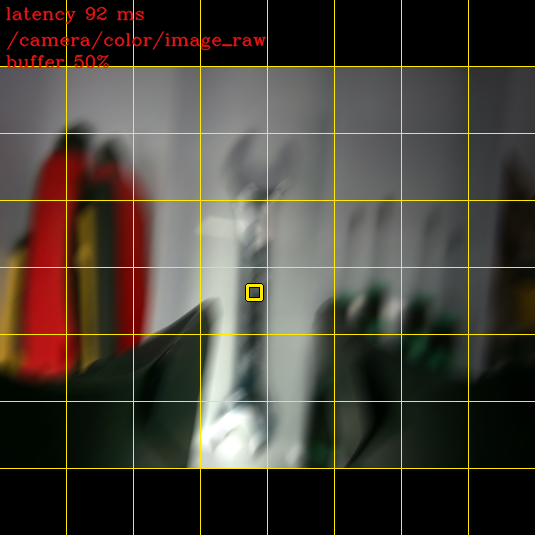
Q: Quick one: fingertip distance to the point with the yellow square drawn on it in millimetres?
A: 39
